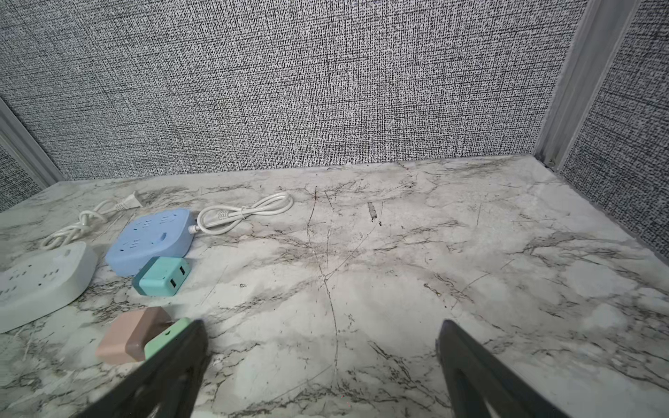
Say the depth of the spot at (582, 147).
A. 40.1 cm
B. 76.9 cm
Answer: A
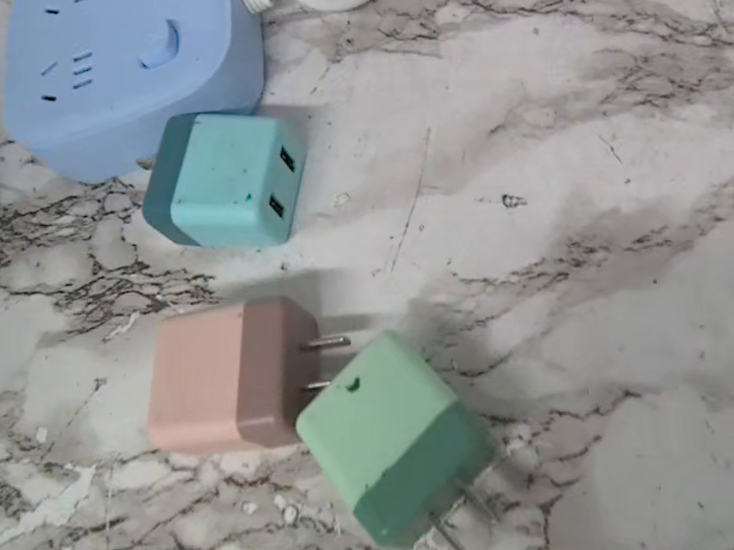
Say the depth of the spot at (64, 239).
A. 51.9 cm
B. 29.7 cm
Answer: B
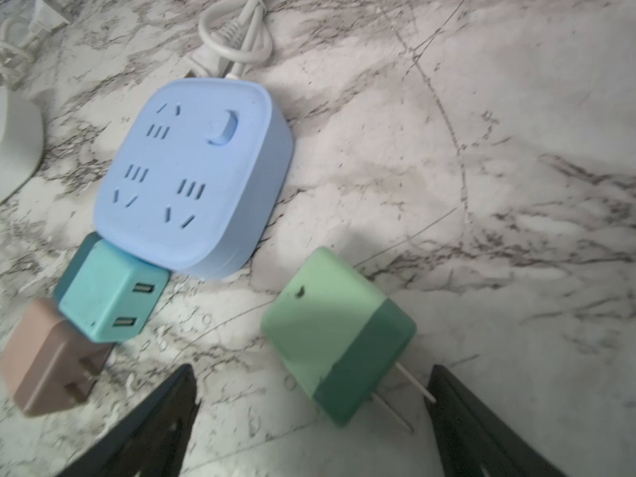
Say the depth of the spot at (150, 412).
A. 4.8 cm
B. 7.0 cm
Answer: B
